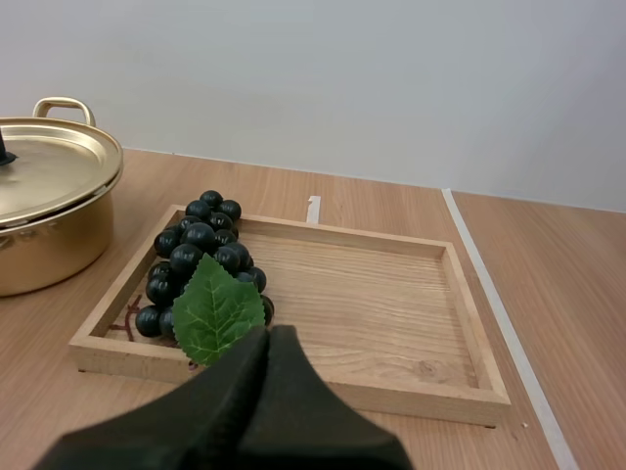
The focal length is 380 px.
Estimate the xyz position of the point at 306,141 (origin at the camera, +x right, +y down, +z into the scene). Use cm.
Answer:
(-1.1, -11.9, 46.4)

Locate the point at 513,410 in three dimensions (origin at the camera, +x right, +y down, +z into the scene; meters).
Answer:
(0.128, 0.112, 0.244)

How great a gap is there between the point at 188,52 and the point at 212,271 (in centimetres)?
30.2

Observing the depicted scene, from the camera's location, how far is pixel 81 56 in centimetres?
42.0

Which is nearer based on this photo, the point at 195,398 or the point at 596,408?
the point at 195,398

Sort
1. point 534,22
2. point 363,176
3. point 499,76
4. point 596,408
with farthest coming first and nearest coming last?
point 363,176
point 499,76
point 534,22
point 596,408

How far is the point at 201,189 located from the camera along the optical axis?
1.388ft

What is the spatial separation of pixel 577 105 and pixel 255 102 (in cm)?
36.1

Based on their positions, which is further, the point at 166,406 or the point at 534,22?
the point at 534,22

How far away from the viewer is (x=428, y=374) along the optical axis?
0.250 m

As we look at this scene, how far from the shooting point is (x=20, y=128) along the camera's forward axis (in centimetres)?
32.8

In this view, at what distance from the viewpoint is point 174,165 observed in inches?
18.14

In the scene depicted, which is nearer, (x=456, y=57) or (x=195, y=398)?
(x=195, y=398)

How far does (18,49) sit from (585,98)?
2.065ft

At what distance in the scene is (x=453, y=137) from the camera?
0.448 metres

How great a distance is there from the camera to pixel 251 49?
40.5 cm

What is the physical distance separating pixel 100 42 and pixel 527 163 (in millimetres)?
512

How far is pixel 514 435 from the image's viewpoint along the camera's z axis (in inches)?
9.07

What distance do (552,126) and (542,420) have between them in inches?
13.23

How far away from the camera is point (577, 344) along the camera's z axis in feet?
0.972

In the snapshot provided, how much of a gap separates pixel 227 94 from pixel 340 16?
15.1cm

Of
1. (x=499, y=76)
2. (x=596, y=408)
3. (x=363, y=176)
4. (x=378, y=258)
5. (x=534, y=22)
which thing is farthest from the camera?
(x=363, y=176)

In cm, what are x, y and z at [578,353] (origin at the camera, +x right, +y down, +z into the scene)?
(20.2, 8.8, 28.8)
